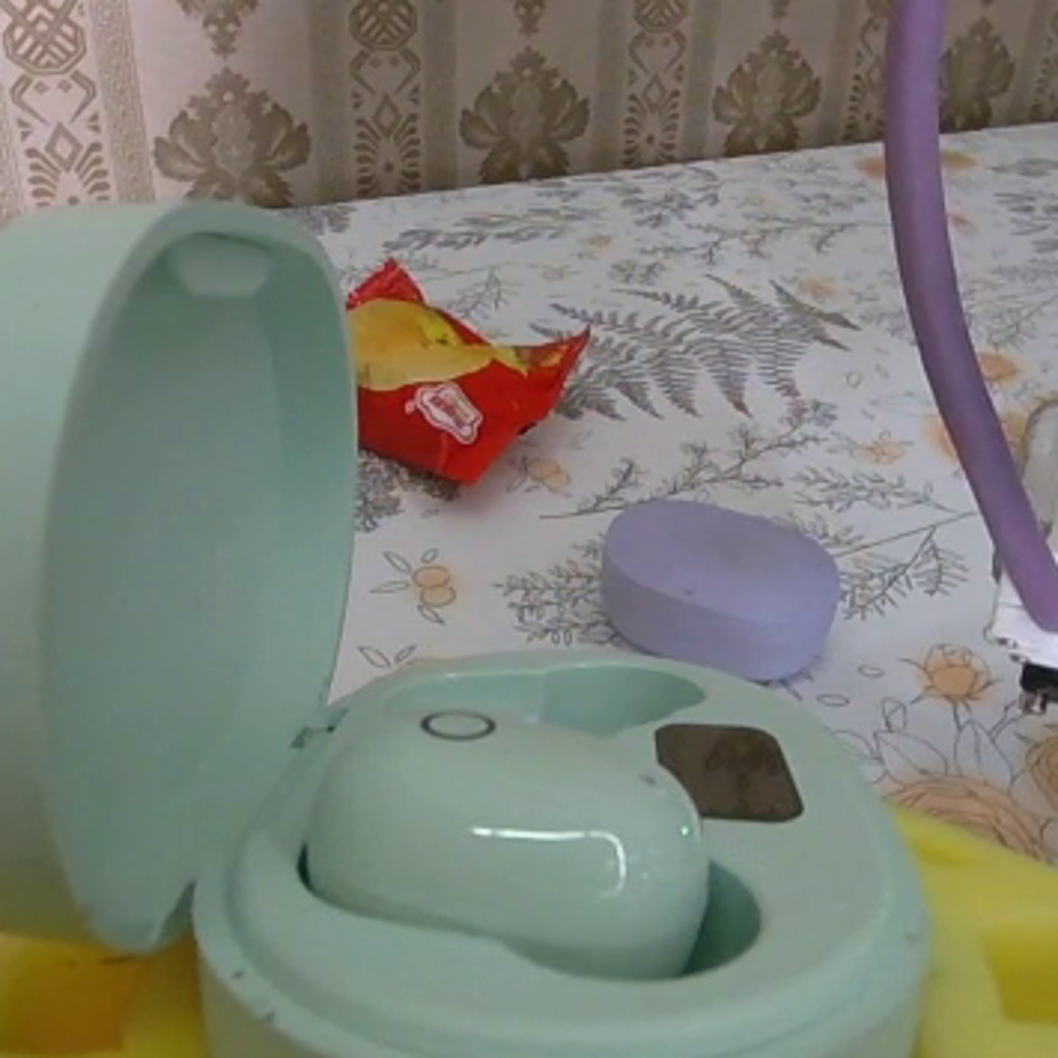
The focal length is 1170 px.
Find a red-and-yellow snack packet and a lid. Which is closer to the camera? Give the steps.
Red-and-yellow snack packet: at (445, 368), depth ≈ 35.3 cm
Lid: at (93, 579), depth ≈ 6.2 cm
Comparison: 6.2 < 35.3
Answer: lid
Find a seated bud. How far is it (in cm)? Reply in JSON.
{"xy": [505, 838], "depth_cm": 5.5}
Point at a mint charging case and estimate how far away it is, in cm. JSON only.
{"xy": [570, 982], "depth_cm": 5.0}
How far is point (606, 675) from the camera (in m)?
0.094
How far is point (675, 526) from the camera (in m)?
0.296
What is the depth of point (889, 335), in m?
0.447
